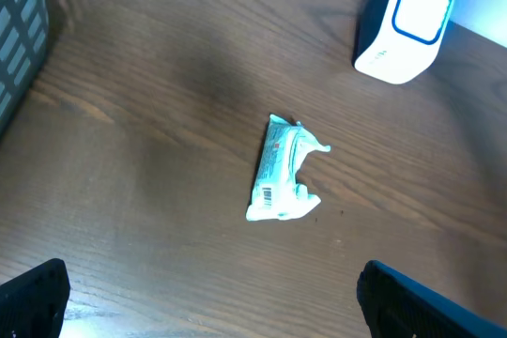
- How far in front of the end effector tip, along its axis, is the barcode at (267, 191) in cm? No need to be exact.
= 22
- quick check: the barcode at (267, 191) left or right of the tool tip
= right
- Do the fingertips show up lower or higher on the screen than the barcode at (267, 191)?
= lower
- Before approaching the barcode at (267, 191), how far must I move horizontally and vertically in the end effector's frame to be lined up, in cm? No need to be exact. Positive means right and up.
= (6, -10)
